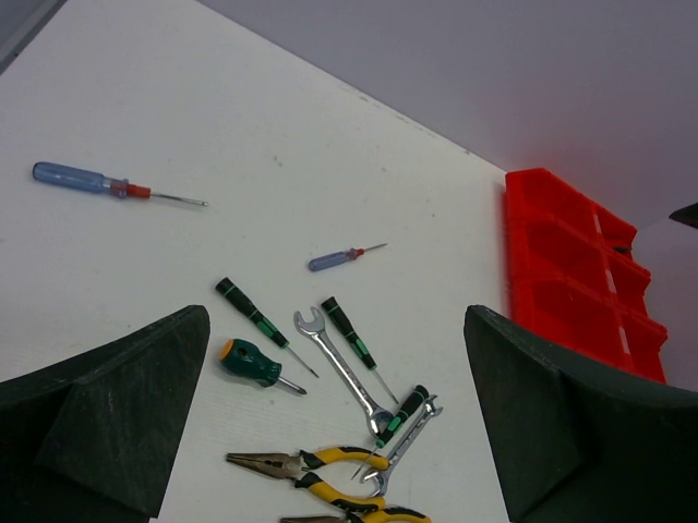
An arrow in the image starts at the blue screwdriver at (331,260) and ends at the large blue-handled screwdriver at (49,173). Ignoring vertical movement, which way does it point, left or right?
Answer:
left
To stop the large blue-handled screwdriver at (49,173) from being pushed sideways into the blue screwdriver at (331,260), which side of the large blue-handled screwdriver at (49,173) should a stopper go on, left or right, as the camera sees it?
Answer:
right
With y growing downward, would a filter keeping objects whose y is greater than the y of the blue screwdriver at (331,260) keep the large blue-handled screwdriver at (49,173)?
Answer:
no
